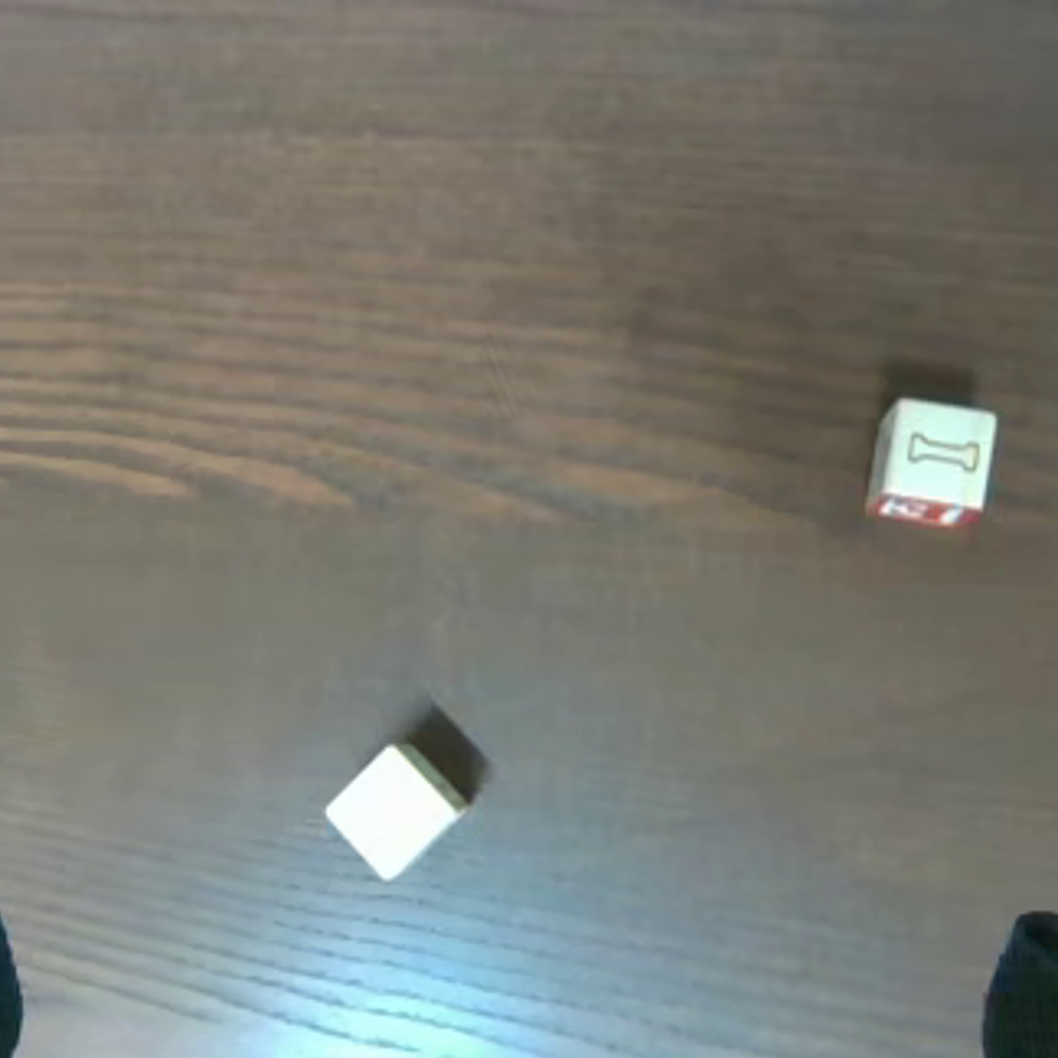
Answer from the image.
I'm wondering whether the plain wood block at [400, 804] is less wide than 7 cm.
Answer: Yes
